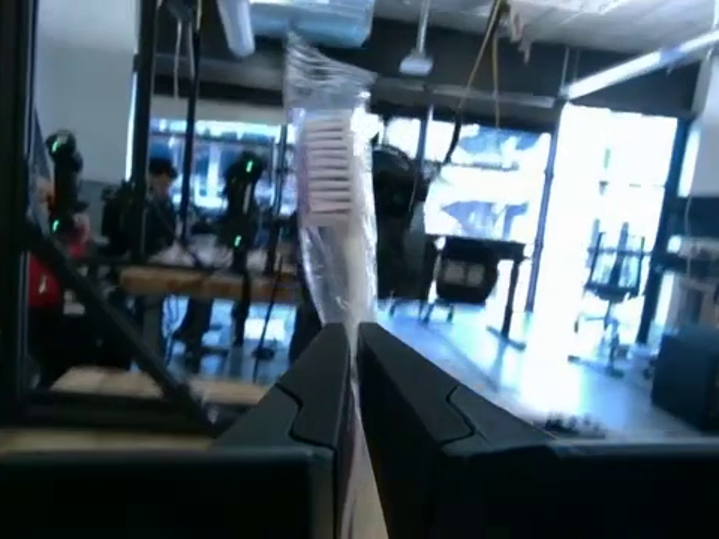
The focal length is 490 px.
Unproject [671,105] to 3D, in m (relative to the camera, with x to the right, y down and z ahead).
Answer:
(2.851, -1.508, 4.695)

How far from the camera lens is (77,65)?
3.301 meters

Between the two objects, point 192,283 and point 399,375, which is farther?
point 192,283

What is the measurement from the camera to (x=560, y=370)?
3.628m

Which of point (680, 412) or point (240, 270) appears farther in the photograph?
point (680, 412)

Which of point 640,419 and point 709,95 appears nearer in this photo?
point 640,419

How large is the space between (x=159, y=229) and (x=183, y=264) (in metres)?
0.185

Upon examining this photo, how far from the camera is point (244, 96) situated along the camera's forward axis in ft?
13.150

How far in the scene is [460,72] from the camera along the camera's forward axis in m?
4.479

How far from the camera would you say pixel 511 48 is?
4506mm

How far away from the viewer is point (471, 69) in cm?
448.8

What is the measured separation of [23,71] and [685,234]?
413.6cm

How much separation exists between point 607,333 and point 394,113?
264.7cm

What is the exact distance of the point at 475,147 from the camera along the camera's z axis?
15.090 feet

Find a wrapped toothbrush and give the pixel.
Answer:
[333,180]

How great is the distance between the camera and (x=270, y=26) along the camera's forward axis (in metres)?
3.961

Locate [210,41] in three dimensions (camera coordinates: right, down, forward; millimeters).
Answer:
(-1244, -1904, 3924)

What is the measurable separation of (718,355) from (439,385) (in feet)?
11.269
